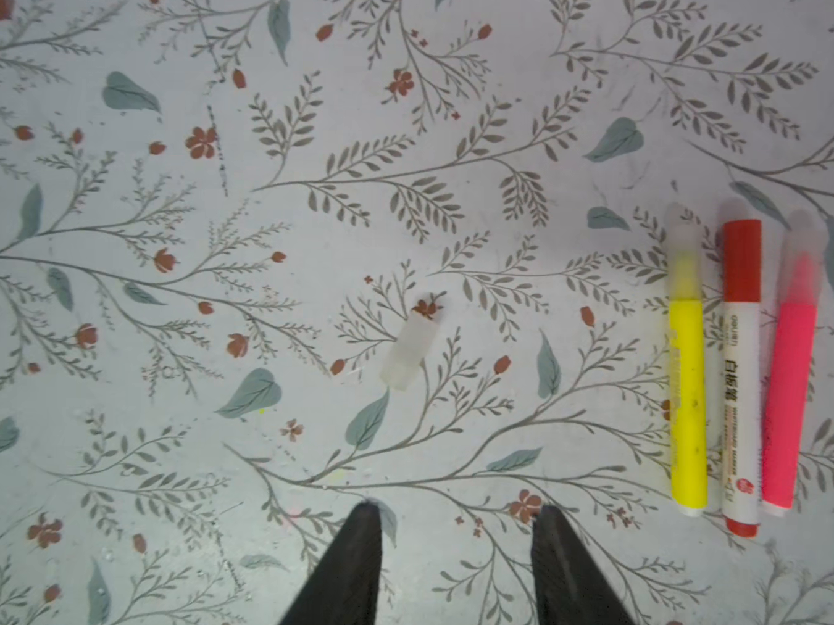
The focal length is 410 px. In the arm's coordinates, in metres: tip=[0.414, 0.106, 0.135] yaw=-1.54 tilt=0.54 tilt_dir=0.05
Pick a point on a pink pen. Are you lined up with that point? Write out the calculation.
Pink pen: at (800, 276)
Going straight down, the gripper lands at: (455, 415)
Error right in the picture ~ 0.172 m
Error up in the picture ~ 0.065 m
Picture right, in the arm's axes = (cos(yaw), sin(yaw)) = (cos(-1.54), sin(-1.54)) = (0.031, -1.000)
Picture up, in the arm's axes = (-sin(yaw), cos(yaw)) = (1.000, 0.031)
Move = error right * picture right + error up * picture up = 0.172 * (0.031, -1.000) + 0.065 * (1.000, 0.031) = (0.070, -0.170) m
Target = tip + move = (0.414, 0.106) + (0.070, -0.170) = (0.484, -0.064) m
Distance to move = sqrt(0.070**2 + (-0.170)**2) = 0.184 m
Lined up (within 0.02 m)? 0.184 >= 0.02, so no
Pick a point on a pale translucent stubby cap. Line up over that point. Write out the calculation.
Pale translucent stubby cap: at (681, 247)
Going straight down, the gripper lands at: (455, 415)
Error right in the picture ~ 0.118 m
Error up in the picture ~ 0.080 m
Picture right, in the arm's axes = (cos(yaw), sin(yaw)) = (cos(-1.54), sin(-1.54)) = (0.031, -1.000)
Picture up, in the arm's axes = (-sin(yaw), cos(yaw)) = (1.000, 0.031)
Move = error right * picture right + error up * picture up = 0.118 * (0.031, -1.000) + 0.080 * (1.000, 0.031) = (0.084, -0.116) m
Target = tip + move = (0.414, 0.106) + (0.084, -0.116) = (0.498, -0.010) m
Distance to move = sqrt(0.084**2 + (-0.116)**2) = 0.143 m
Lined up to begin with (within 0.02 m)? 0.143 >= 0.02, so no
